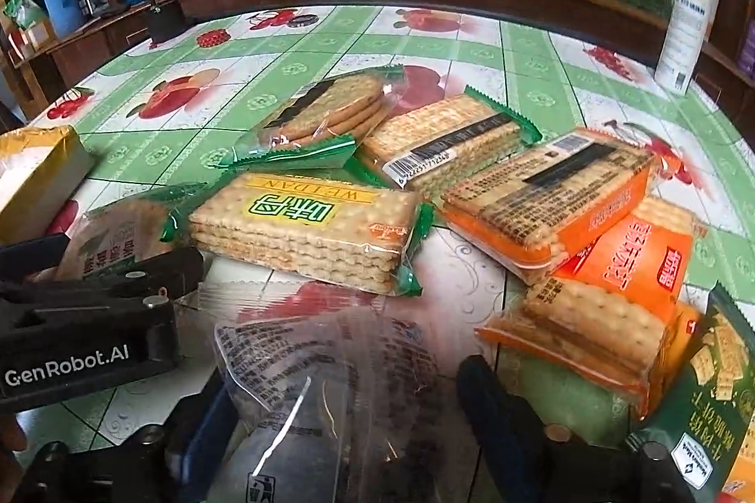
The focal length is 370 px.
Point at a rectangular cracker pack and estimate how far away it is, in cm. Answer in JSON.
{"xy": [306, 229], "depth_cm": 12.9}
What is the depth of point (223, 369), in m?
0.091
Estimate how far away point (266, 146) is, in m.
0.175
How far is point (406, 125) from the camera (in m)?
0.179
